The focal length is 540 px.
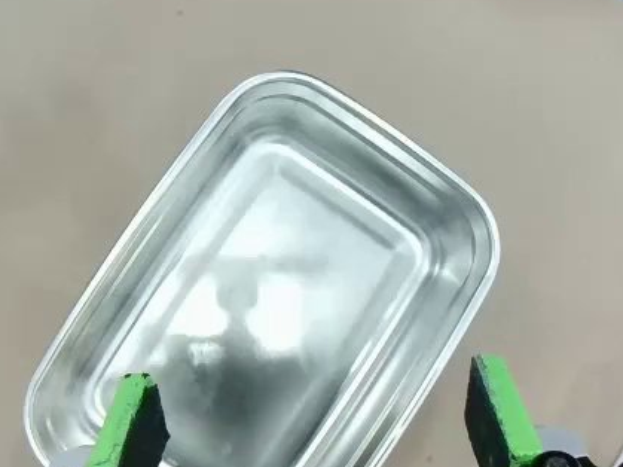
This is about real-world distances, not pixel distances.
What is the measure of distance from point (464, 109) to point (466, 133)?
0.043 ft

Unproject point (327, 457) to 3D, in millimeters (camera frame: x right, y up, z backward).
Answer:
(8, -104, -237)

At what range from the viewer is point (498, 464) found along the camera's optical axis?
0.343ft

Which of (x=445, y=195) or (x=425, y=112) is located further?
(x=425, y=112)

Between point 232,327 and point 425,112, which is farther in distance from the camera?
point 425,112

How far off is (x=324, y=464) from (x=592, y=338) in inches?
6.42

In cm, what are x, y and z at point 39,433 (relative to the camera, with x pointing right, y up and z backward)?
(-10.4, -7.5, -17.9)

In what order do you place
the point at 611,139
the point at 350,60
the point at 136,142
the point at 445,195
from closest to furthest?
the point at 445,195 → the point at 136,142 → the point at 350,60 → the point at 611,139

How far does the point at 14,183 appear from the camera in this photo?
23.7 centimetres

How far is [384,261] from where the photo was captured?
25.8cm

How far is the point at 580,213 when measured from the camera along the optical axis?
279 mm

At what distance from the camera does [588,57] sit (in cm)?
29.3

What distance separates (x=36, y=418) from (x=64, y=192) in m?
0.109

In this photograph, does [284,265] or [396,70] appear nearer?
[284,265]

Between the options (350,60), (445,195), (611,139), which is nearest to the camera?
(445,195)

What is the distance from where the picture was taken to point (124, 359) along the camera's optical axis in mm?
236

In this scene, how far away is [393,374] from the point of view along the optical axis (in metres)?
0.246

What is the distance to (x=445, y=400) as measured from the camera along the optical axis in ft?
0.841

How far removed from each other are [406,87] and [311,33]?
2.21 inches

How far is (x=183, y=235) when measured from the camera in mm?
246

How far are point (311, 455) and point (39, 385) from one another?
5.04 inches

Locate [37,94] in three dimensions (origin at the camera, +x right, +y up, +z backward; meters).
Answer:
(-0.137, 0.071, -0.243)

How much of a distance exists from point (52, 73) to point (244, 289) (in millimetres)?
146
